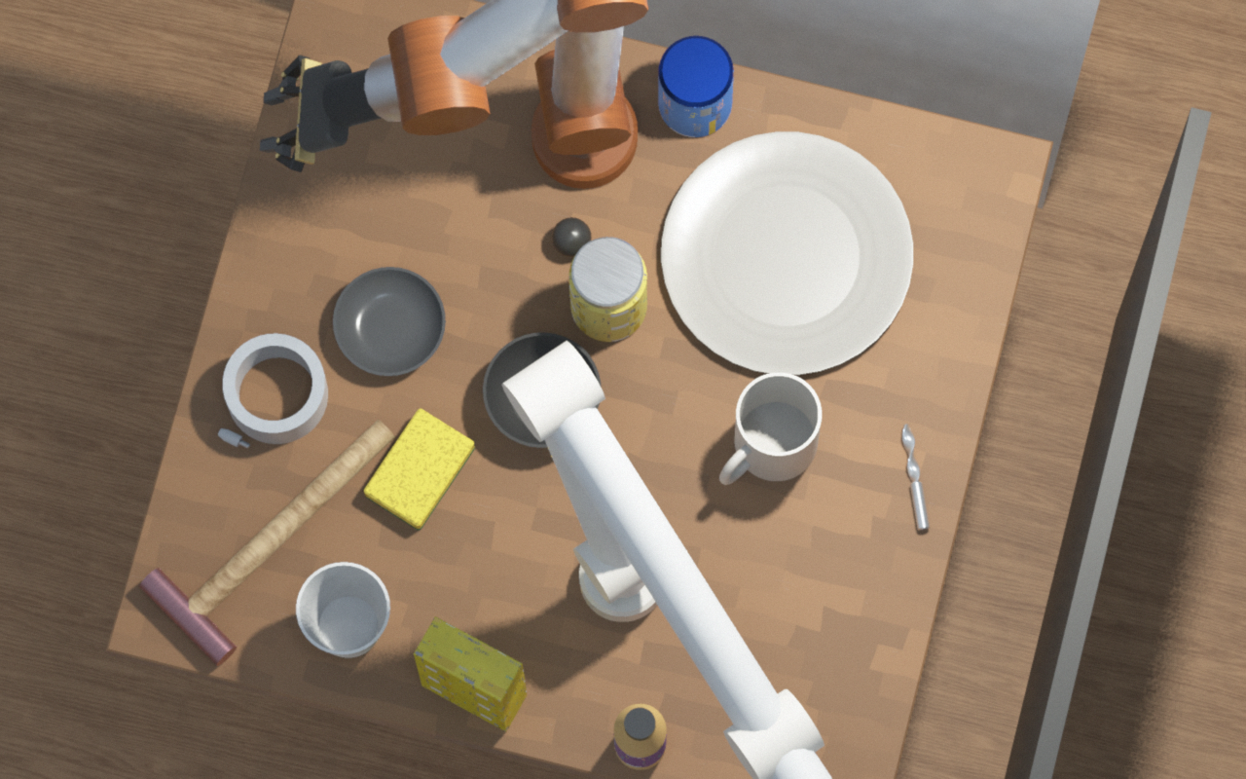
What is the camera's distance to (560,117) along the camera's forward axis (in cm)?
475.8

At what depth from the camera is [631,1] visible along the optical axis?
4388 millimetres

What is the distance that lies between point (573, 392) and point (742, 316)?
512 mm

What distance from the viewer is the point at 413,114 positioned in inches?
175.99

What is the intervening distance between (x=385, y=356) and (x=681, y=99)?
0.39 metres

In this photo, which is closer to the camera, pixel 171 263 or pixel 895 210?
pixel 895 210

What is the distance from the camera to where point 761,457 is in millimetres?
4754

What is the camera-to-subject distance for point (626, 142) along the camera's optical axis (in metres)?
4.89

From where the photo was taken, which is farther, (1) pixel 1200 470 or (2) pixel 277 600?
(1) pixel 1200 470

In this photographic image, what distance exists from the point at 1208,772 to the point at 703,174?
3.242 ft

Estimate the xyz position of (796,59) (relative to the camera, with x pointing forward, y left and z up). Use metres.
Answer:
(5.265, -0.186, 0.353)

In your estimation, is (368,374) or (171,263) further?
(171,263)

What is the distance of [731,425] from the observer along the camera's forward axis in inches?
191.13

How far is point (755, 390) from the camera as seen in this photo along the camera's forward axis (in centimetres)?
478.4

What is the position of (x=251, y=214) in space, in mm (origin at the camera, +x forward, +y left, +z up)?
(4910, 371, 174)

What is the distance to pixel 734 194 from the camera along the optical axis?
490.4 centimetres

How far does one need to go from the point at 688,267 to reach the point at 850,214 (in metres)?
0.17
